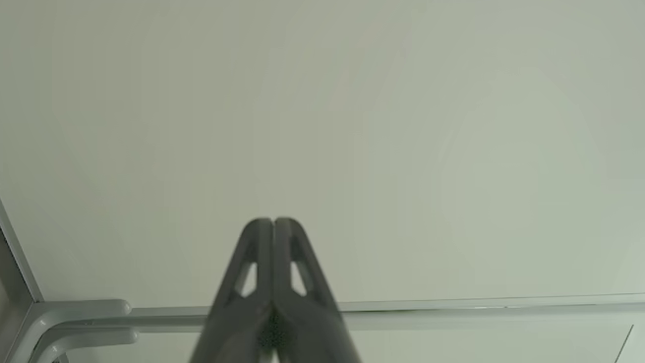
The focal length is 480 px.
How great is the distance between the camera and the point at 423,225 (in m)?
0.83

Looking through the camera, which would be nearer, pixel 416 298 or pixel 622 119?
pixel 622 119

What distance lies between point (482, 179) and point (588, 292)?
0.36 meters

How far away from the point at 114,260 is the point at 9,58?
37.4cm

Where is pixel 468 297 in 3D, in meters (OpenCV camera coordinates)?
(0.277, 0.221, 0.930)

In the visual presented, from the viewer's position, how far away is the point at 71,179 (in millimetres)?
736

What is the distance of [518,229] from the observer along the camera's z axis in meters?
0.85

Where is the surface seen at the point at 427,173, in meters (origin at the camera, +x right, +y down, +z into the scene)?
(0.166, -0.012, 0.779)

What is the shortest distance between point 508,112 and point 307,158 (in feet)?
1.00

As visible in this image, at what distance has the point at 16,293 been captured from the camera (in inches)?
35.42

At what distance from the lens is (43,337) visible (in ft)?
2.94

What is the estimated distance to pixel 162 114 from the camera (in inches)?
27.24

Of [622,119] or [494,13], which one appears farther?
[622,119]

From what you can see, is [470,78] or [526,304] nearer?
[470,78]

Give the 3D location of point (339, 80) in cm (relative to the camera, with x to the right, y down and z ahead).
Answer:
(2.4, -14.3, 68.9)

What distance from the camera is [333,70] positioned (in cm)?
68.0

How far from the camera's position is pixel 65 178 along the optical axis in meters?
0.74

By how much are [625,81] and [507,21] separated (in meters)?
0.21

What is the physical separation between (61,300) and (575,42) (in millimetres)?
959

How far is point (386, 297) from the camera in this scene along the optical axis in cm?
92.1

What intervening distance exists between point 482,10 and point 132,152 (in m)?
0.54

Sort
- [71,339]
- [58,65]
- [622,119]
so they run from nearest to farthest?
[58,65]
[622,119]
[71,339]

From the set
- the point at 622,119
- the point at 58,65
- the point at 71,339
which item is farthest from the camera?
the point at 71,339
